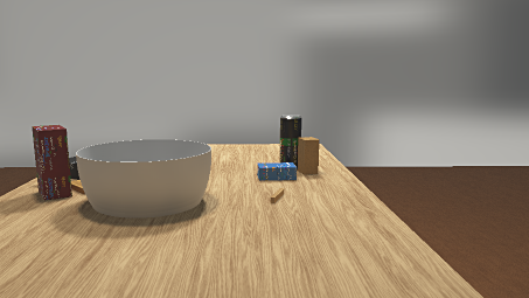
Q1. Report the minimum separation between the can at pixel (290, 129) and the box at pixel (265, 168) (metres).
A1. 0.046 meters

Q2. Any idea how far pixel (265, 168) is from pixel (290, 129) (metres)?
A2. 0.144 meters

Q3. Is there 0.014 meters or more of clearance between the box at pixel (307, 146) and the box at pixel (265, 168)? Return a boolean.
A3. True

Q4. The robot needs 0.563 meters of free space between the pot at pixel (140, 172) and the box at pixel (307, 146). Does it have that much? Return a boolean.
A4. False

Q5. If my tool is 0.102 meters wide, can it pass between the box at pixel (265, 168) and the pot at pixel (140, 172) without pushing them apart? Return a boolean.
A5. True

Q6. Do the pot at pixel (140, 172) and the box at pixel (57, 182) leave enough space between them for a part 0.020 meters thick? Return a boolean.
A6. True

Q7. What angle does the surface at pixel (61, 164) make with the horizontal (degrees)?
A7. 90 degrees

